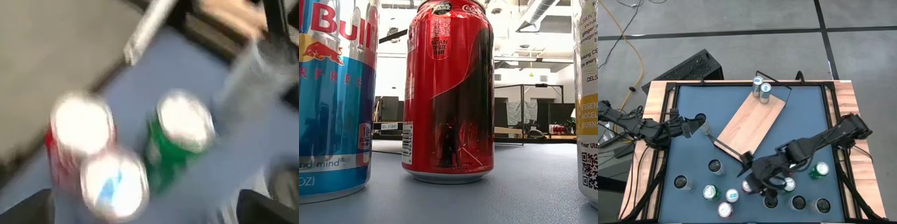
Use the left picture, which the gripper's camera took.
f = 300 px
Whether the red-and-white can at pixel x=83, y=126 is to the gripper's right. Nope
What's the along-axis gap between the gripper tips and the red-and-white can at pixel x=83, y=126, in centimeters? ~15.0cm
